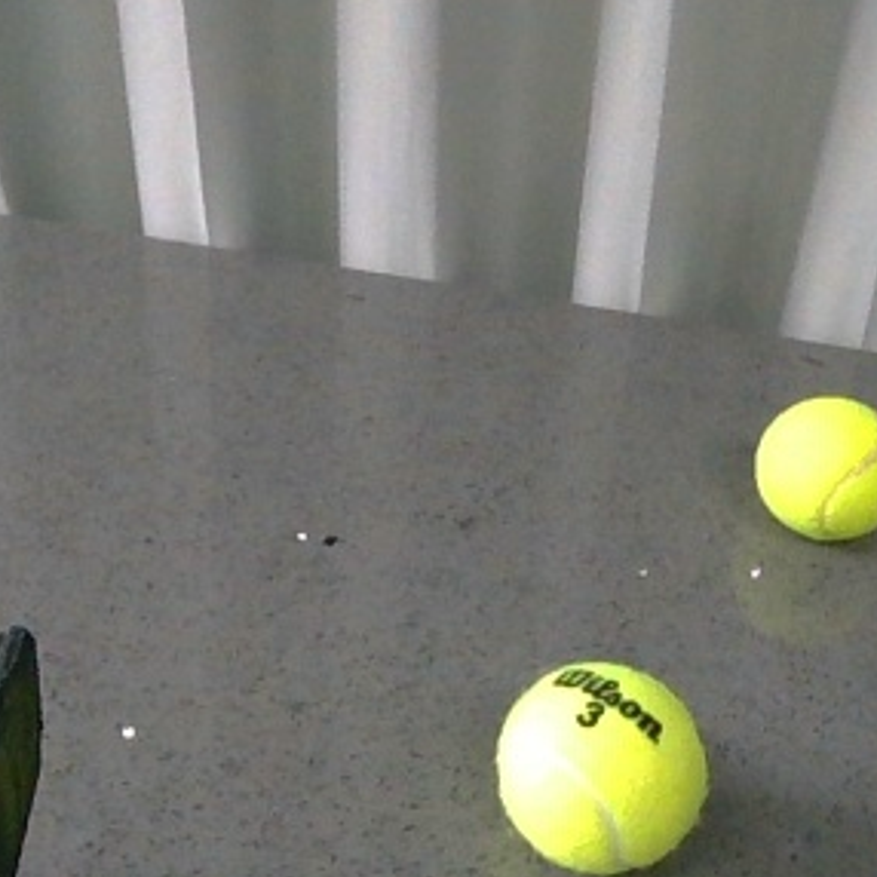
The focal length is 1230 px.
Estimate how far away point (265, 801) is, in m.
0.421
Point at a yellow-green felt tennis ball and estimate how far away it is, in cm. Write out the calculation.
Location: (599, 758)
Edges: (602, 663), (602, 872)
Apparent size = 872 - 663 = 209 px
Physical size ≈ 6.5 cm
Distance from the camera = focal length * physical size / apparent size = 1230 * 6.5 / 209 = 38.3 cm
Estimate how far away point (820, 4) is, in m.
0.640
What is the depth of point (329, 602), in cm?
51.4
